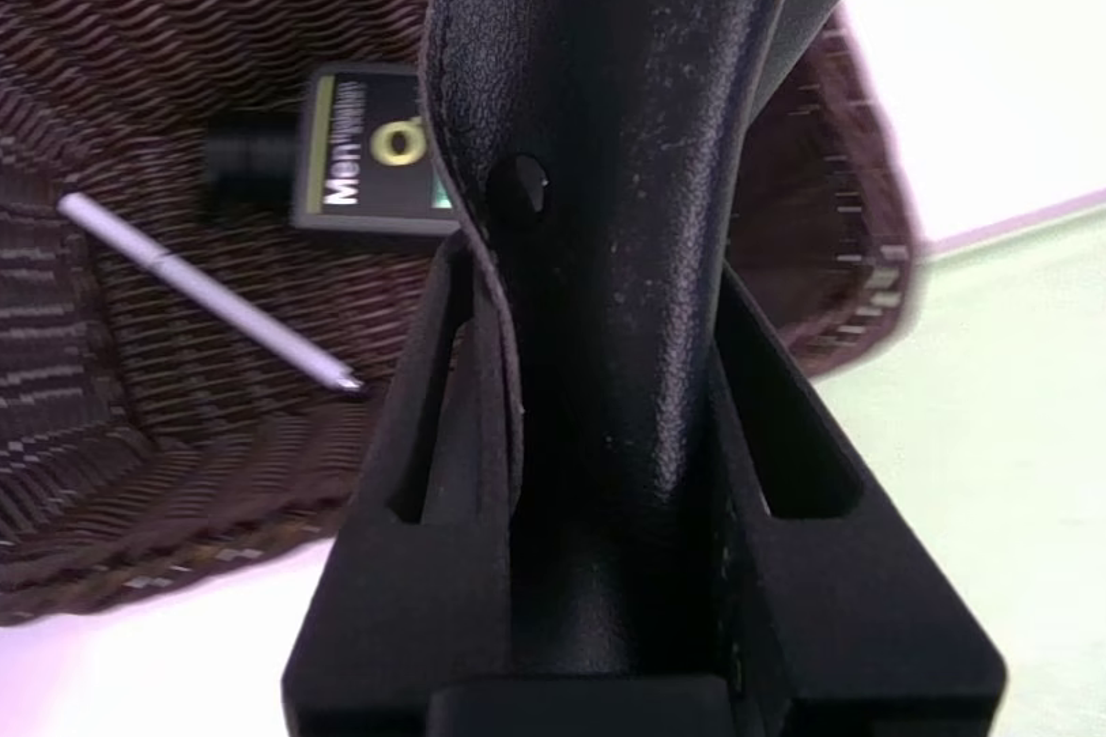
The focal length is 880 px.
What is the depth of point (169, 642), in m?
0.32
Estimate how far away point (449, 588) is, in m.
0.07
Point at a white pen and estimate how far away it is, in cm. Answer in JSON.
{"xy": [80, 208], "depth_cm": 33.6}
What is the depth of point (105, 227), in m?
0.34
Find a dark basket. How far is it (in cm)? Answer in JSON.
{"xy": [105, 453], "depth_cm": 30.6}
